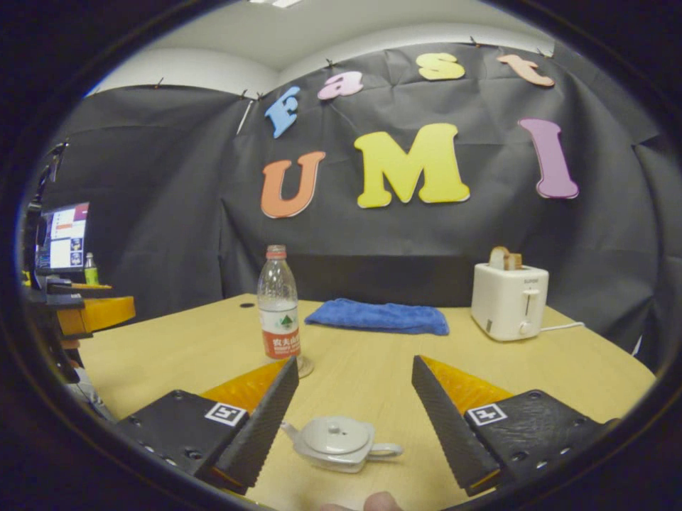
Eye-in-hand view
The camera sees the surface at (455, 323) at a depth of 511mm.
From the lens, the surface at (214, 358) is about 344mm away.
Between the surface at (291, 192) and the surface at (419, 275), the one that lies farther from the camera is the surface at (291, 192).
